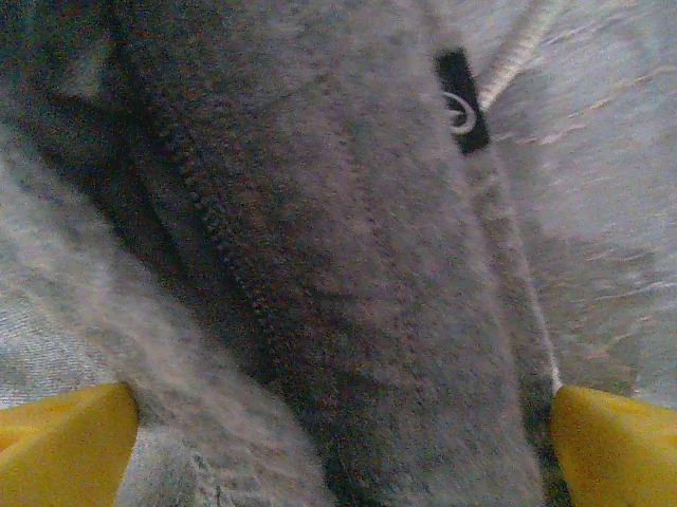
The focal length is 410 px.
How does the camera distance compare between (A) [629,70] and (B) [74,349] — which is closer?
(A) [629,70]

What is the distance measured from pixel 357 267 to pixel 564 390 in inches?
2.06

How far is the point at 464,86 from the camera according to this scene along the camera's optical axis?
0.09 meters

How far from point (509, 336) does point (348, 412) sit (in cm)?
4.1

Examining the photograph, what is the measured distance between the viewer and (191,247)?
9.3cm

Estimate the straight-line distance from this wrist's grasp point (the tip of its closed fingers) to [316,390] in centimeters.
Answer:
0.8

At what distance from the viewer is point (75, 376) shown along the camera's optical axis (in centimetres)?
10.8

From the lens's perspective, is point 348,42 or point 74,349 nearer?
point 348,42

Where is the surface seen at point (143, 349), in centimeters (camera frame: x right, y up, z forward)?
(-4.1, -2.1, 8.5)

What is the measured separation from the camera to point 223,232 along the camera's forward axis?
92 millimetres

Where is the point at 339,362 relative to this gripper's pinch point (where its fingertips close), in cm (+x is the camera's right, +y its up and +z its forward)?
(-0.1, 0.9, 0.1)

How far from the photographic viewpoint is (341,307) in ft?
0.30

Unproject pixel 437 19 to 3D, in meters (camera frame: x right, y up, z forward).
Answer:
(0.020, 0.048, 0.085)

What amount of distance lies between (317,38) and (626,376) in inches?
4.03

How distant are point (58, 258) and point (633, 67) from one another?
4.68 inches

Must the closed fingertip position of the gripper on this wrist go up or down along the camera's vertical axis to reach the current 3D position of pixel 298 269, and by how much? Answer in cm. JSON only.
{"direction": "up", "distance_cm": 3.1}

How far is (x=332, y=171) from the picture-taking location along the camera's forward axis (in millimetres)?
84

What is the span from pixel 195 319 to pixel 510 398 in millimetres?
72

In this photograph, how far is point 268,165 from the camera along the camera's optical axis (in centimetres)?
8.6

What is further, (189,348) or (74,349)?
(74,349)

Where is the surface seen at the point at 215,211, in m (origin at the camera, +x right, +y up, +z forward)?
(-0.028, 0.008, 0.091)

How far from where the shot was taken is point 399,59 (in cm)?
8.1

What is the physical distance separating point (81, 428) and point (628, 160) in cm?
11.9

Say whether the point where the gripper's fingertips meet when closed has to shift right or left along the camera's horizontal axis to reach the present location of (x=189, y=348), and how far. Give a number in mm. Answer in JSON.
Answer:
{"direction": "left", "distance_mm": 32}

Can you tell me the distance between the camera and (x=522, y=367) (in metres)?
0.10
